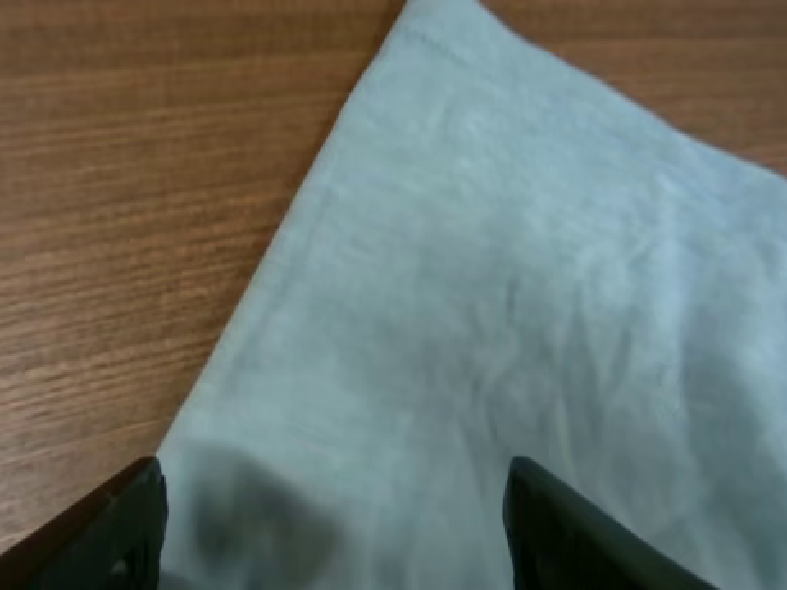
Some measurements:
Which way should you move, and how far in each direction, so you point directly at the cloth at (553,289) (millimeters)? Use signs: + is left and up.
[-61, +8]
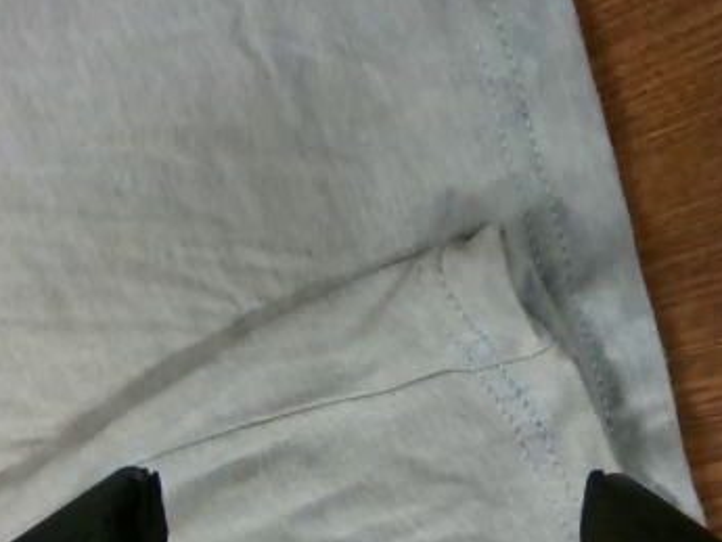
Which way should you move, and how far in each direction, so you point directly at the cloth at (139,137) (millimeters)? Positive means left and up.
[+61, +26]
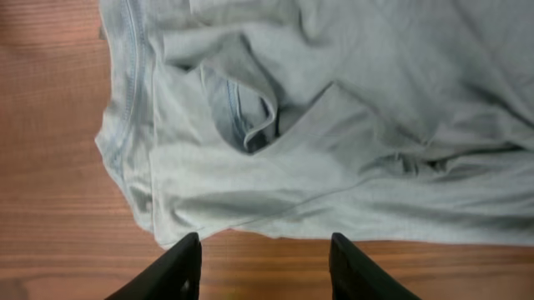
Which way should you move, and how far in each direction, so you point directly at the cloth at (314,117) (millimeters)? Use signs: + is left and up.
[-35, +5]
